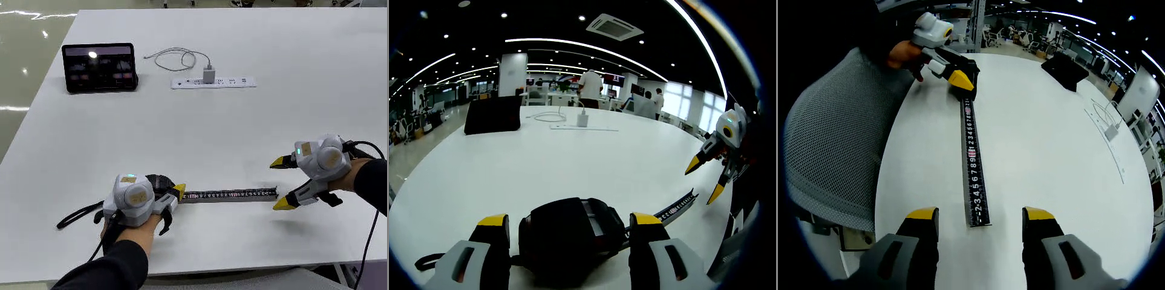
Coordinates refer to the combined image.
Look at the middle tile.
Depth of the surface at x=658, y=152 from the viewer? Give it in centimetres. 39.3 centimetres or so.
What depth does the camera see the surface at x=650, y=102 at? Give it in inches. Estimated at 55.3 inches.
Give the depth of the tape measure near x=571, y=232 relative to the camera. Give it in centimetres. It's about 6.3 centimetres away.
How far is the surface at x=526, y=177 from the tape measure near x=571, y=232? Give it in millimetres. Estimated: 177 millimetres.
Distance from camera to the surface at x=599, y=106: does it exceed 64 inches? Yes
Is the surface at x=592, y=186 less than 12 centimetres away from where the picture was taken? No
